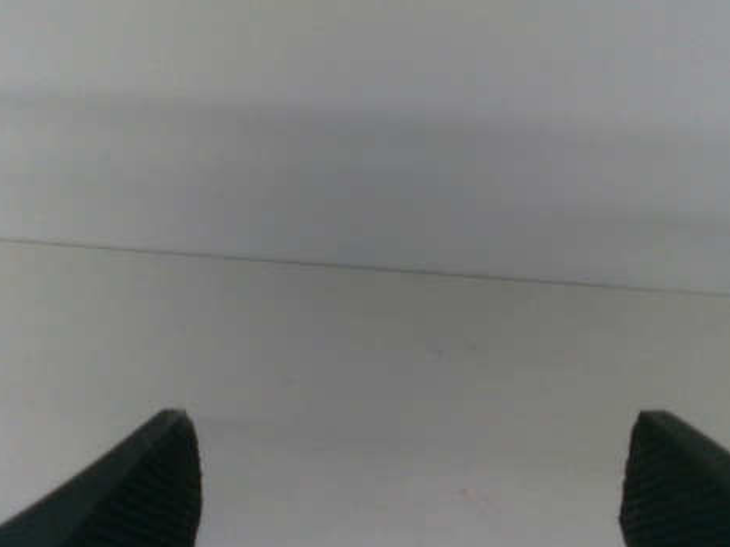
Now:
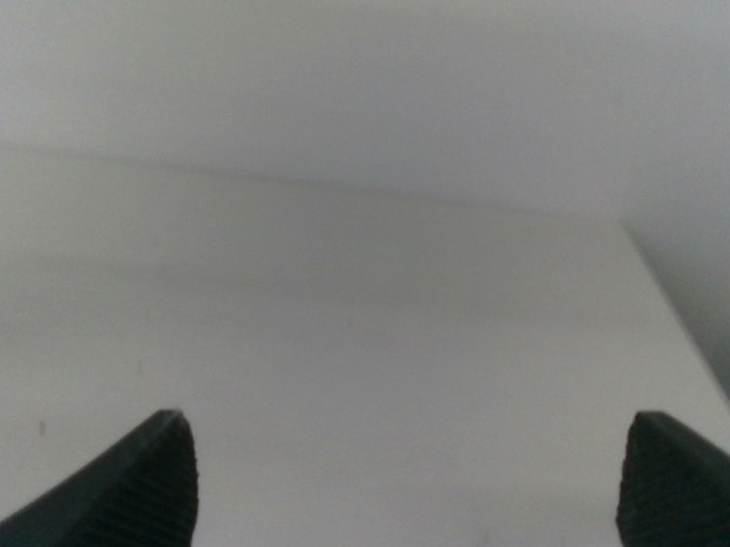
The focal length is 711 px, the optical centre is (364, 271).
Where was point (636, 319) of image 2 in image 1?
out of view
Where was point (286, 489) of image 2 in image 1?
out of view
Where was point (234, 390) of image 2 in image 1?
out of view
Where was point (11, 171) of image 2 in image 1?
[158, 299]
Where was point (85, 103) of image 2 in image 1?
[212, 223]
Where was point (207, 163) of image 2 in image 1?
[327, 263]
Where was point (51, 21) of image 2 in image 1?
[171, 163]
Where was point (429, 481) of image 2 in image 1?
out of view
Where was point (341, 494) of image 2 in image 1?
out of view
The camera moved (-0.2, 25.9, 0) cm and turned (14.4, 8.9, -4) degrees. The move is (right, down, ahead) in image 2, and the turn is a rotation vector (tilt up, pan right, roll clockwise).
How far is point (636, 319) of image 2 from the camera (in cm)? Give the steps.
Same point in image 1: out of view, so can't triangulate
Depth by eye ≈ 49.3 cm
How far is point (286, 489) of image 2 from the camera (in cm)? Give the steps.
Same point in image 1: out of view, so can't triangulate
Depth by eye ≈ 32.6 cm
